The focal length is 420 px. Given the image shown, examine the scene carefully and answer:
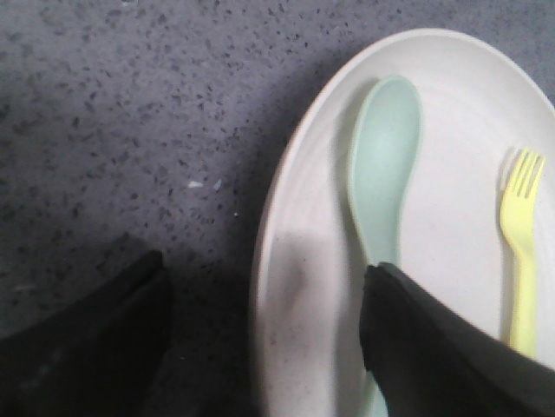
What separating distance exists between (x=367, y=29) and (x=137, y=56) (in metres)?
0.114

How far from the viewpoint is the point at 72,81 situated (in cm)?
13.0

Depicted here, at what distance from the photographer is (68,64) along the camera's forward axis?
13.1 centimetres

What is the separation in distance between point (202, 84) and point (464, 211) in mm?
145

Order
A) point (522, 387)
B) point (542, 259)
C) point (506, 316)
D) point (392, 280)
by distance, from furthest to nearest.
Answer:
point (542, 259), point (506, 316), point (392, 280), point (522, 387)

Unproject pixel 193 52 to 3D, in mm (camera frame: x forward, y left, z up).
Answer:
(154, 30, 49)

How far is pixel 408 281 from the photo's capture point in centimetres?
10.1

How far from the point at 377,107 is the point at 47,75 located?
114 millimetres

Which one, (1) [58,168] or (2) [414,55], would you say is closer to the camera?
(1) [58,168]

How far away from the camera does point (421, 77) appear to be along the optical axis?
0.191m

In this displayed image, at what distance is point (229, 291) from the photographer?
5.69 inches

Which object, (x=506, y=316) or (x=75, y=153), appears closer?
(x=75, y=153)

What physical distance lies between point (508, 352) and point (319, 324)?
0.289 feet

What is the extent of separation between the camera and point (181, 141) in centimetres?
14.4

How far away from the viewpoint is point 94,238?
0.411 feet

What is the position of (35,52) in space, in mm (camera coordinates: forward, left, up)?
(127, 72, 40)

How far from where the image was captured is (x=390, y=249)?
6.66 inches

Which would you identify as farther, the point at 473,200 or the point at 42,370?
the point at 473,200

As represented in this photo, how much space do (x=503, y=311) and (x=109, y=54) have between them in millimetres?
211

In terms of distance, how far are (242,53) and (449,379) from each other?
0.130 metres

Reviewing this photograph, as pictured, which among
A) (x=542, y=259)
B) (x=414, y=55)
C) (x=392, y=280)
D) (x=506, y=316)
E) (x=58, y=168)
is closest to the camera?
(x=392, y=280)

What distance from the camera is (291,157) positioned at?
0.128 meters

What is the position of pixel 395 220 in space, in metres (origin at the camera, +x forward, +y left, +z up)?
(0.172, -0.047, -0.012)
